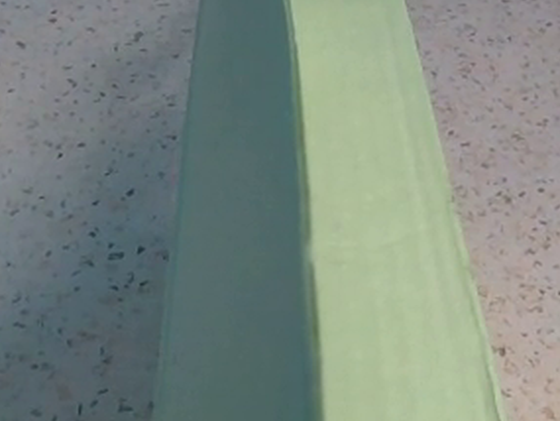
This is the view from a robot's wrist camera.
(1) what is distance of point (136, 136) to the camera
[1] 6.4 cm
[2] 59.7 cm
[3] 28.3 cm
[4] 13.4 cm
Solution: 3
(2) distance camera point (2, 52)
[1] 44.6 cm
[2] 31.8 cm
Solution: 2
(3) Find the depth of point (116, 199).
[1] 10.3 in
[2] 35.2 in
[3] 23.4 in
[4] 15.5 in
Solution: 1
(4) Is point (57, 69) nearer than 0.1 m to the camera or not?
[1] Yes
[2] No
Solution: 2
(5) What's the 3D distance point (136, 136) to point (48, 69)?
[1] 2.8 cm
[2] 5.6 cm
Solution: 2
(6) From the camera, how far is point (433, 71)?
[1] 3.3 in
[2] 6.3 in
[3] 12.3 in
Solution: 3
